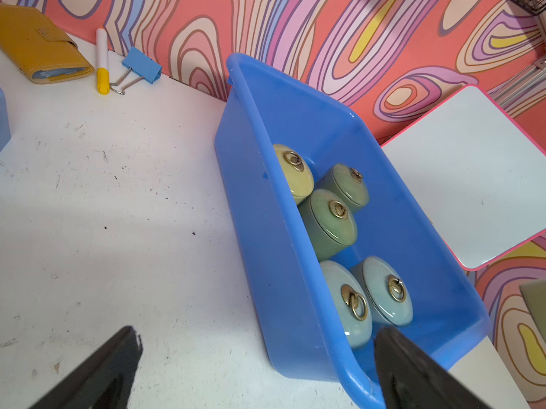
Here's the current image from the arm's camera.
closest to end effector among the yellow wallet at 37,46 and the tea canister at 347,294 ... The tea canister
